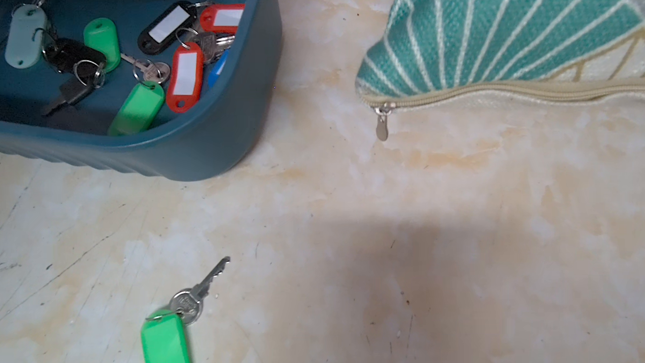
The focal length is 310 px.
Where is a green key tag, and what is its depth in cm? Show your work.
Pixel: (145, 99)
Endpoints: (123, 103), (152, 121)
Size in pixels = √((152 − 123)² + (121 − 103)²) = 34 px
Real size ≈ 2.4 cm
Depth = focal length × real size / size in pixels = 310 × 2.4 / 34 = 21.9 cm
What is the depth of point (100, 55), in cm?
21.7
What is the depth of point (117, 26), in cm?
23.1
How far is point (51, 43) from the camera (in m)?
0.224
